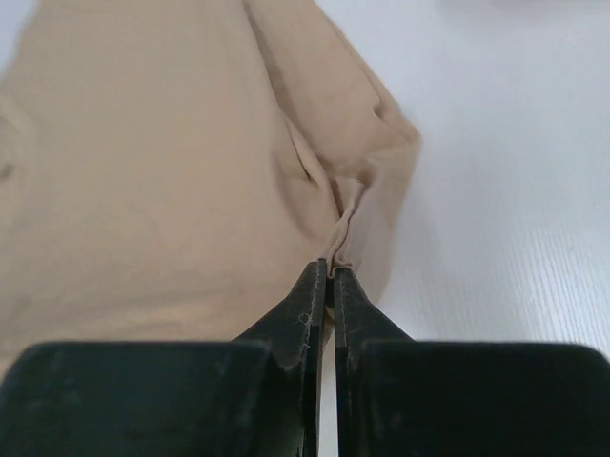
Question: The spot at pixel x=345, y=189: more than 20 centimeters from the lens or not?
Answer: Yes.

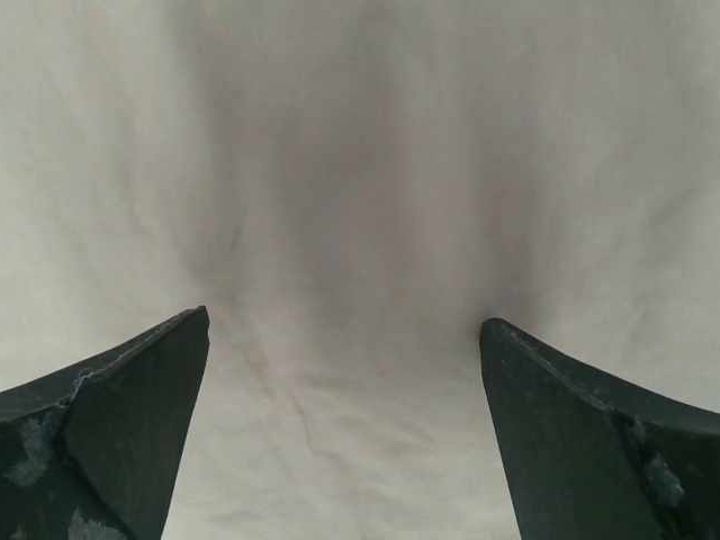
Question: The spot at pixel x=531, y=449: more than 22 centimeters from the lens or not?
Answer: No.

